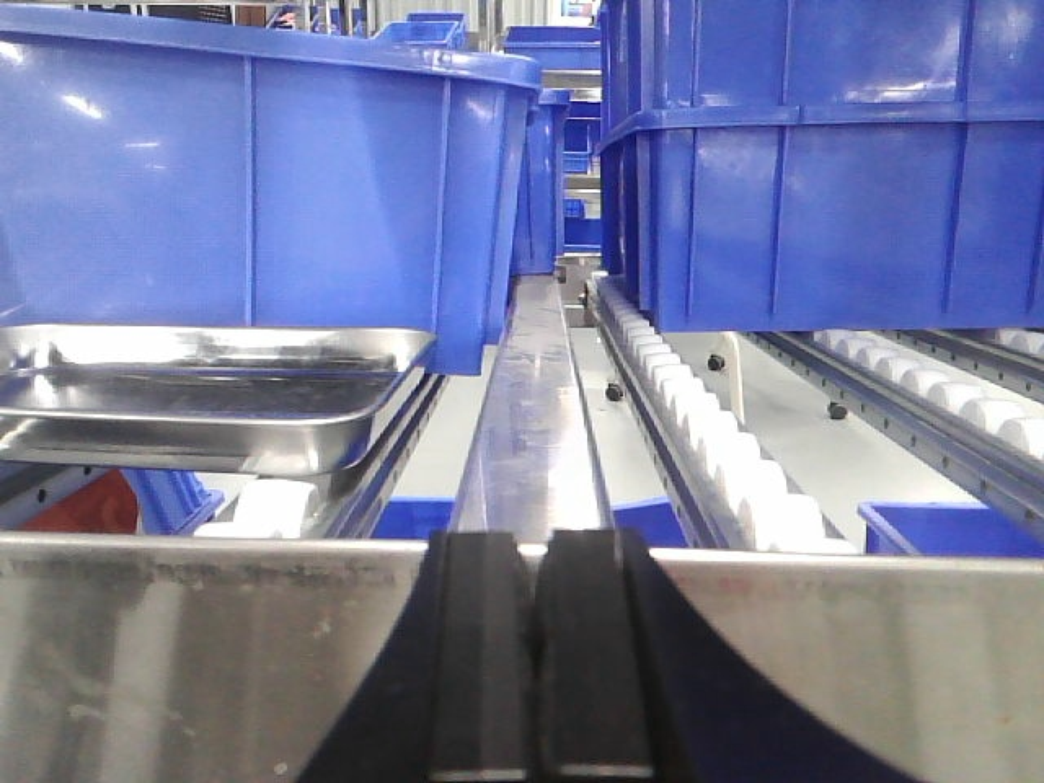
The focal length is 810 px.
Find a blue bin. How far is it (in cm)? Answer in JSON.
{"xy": [204, 175], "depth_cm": 42.6}
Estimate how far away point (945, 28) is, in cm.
58.0
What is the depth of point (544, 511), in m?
0.257
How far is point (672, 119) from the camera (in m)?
0.614
